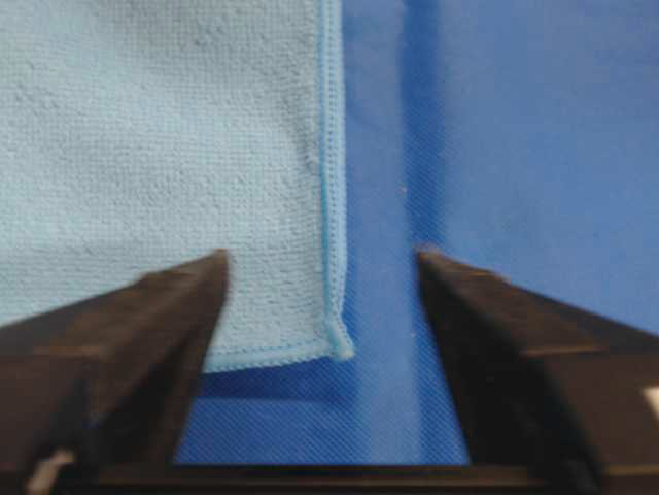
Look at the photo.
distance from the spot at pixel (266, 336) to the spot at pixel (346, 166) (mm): 60
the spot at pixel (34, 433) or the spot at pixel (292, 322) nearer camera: spot at pixel (34, 433)
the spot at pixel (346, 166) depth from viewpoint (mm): 211
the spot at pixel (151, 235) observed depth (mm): 196
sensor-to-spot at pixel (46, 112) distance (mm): 199
